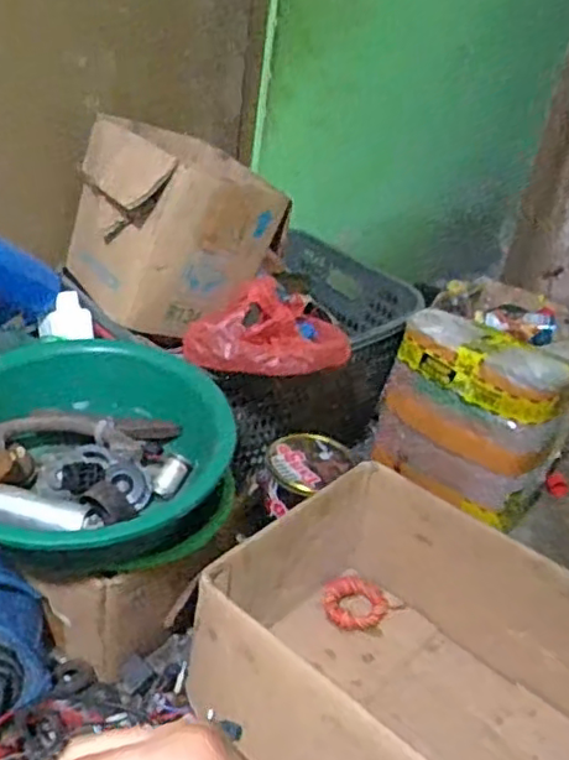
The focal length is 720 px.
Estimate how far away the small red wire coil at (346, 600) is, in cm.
107.9
